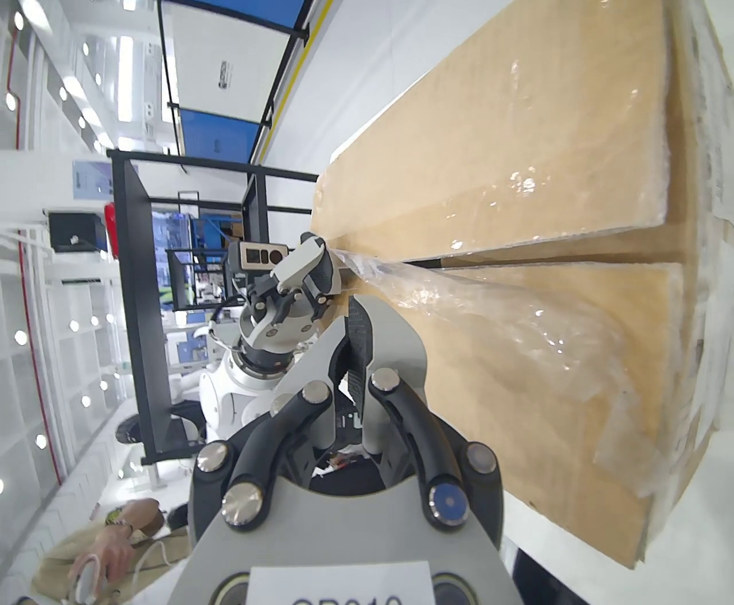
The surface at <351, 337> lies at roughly 10.2 cm from the camera.
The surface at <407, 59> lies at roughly 110.3 cm from the camera.
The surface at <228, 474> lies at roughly 6.7 cm from the camera.
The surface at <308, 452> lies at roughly 7.4 cm from the camera.
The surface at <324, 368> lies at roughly 9.0 cm from the camera.
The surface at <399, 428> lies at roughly 7.1 cm from the camera.
